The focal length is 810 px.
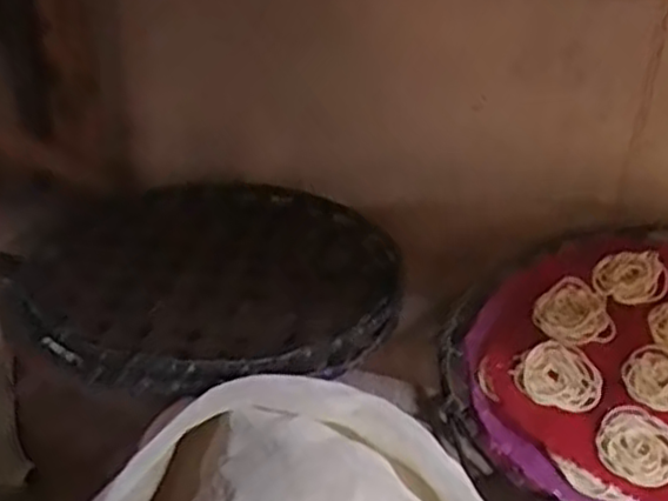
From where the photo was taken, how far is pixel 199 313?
71.8 centimetres

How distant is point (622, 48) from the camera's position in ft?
3.01

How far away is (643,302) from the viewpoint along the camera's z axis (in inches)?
29.50

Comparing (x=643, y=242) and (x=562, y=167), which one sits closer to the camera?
(x=643, y=242)

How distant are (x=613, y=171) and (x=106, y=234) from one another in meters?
0.60

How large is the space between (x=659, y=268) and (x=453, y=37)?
15.28 inches

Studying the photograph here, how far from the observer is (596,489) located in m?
0.59

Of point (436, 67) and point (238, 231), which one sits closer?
point (238, 231)

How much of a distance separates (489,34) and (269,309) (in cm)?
46.7

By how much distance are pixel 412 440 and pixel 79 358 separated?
0.887ft

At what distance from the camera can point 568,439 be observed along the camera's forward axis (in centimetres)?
62.6

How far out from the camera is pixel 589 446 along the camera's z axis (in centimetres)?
61.9

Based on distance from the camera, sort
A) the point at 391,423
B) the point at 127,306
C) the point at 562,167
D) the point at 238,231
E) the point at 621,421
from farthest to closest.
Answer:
the point at 562,167
the point at 238,231
the point at 127,306
the point at 621,421
the point at 391,423

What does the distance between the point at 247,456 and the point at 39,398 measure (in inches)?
30.65

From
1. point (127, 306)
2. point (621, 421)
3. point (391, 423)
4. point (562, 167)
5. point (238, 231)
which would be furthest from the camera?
point (562, 167)

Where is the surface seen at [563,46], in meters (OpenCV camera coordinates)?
(0.271, -0.241, 0.947)

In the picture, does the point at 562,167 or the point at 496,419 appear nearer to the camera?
the point at 496,419

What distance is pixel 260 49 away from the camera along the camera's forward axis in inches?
51.39

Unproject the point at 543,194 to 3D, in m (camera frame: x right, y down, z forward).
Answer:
(0.265, -0.071, 1.016)

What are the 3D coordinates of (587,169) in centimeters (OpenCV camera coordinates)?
(31.2, -9.9, 98.9)

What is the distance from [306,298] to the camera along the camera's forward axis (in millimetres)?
777

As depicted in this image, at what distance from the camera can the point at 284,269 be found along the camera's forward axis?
82.7 centimetres

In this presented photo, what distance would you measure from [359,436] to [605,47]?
1.926ft
